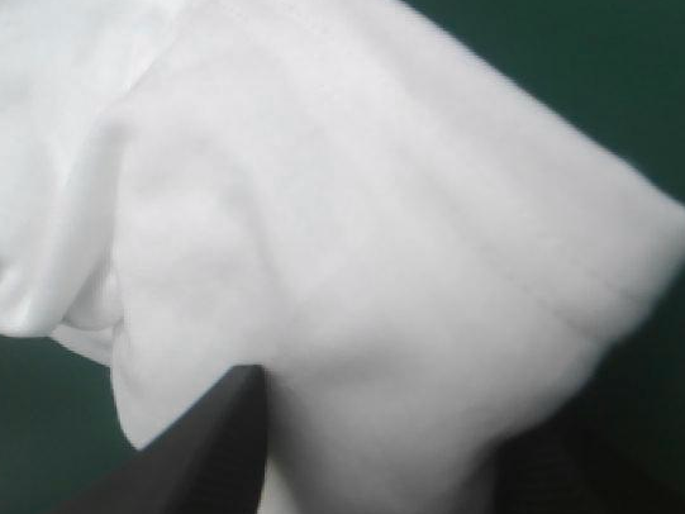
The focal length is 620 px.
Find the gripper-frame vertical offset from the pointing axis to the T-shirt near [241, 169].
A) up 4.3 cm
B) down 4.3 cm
A)
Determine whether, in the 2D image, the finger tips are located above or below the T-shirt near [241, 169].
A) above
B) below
B)
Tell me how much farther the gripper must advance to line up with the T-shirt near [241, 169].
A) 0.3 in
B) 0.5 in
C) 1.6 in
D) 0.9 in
D)
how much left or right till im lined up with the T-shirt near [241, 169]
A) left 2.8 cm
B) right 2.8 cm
A)
